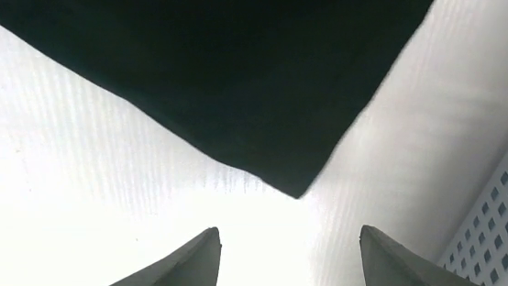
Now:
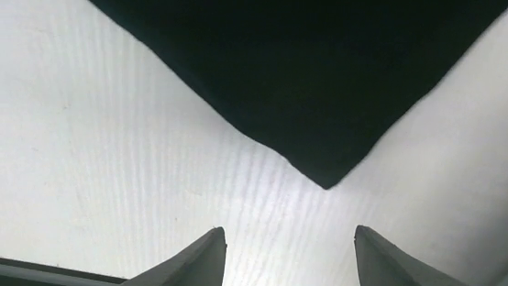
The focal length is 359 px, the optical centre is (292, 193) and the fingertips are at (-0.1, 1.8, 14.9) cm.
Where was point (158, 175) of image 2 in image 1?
[112, 200]
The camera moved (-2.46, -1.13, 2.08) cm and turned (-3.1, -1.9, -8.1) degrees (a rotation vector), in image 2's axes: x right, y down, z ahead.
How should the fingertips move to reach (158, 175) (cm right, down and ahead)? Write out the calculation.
Same point in image 1: (112, 200)
Lens distortion: small
With the camera's turn undone = (112, 200) rotated by (3.1, 1.9, 8.1) degrees = (128, 156)
Disparity in x = 128 - 158 = -30 px
Pixels from centre = 128 - 292 = -164 px
Depth = (focal length * move right - pixels from centre * move ahead) / disparity = (359 * (-2.46) - (-164) * 2.08) / (-30) = (-883.14 - (-341.12)) / (-30) = -542.02 / (-30) = 18.1 cm
Right of the camera = (x - centre x) * depth / focal length = (158 - 292) * 18.1 / 359 = -6.8 cm
Down from the camera = (y - centre y) * depth / focal length = (175 - 193) * 18.1 / 359 = -0.9 cm
From the fingertips = (right, down, depth) - fingertips = (-6.8, -0.9, 18.1) - (-0.1, 1.8, 14.9) = (-6.7, -2.7, 3.2) cm
Would closing now pinch that exact spot? no
